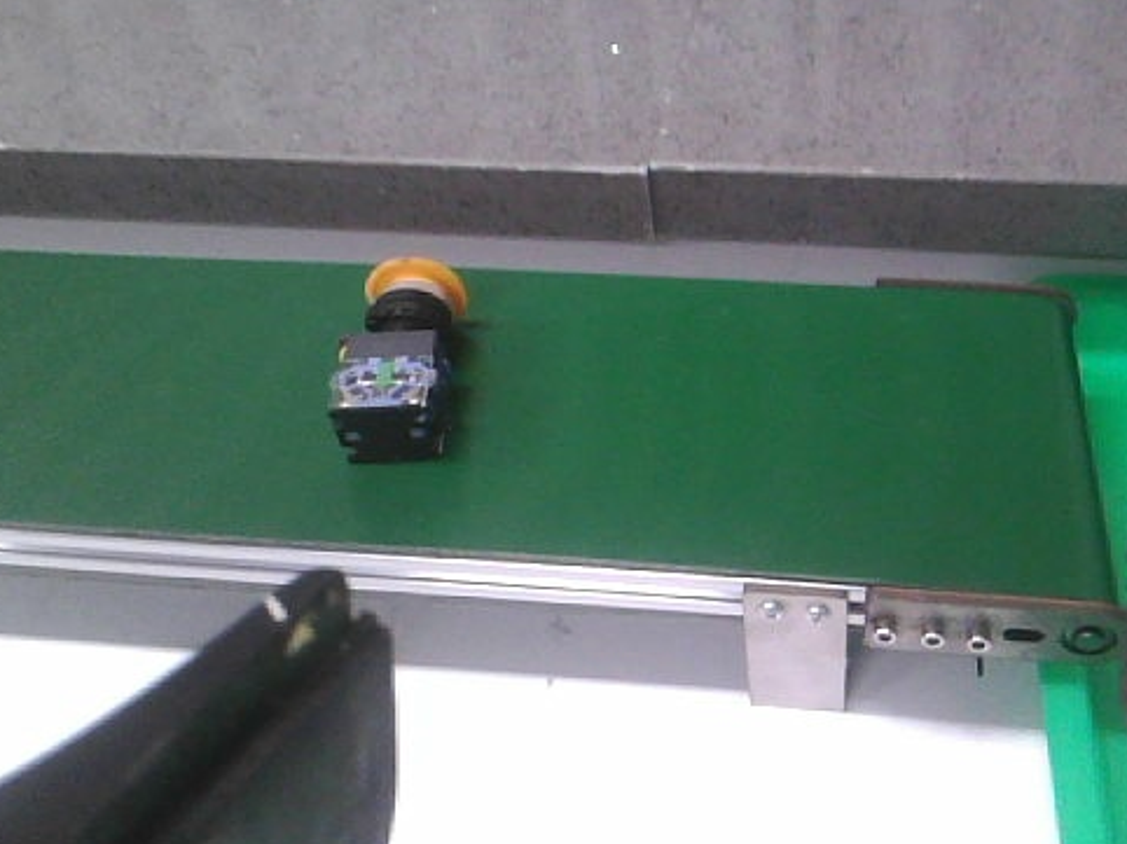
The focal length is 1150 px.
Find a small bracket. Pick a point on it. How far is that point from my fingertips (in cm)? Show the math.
Where the fingertips would meet: pixel (753, 641), depth ≈ 11.7 cm
Small bracket: pixel (791, 627), depth ≈ 37.5 cm
Ahead = object depth - fingertip depth = 37.5 - 11.7 = 25.8 cm
Right of the fingertips ≈ 1.9 cm
Down from the fingertips ≈ 6.6 cm
Distance = √(ahead² + right² + down²) = √(25.8² + 1.9² + 6.6²) = 26.7 cm
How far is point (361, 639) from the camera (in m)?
0.109
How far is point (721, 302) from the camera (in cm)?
46.6
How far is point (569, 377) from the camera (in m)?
0.438
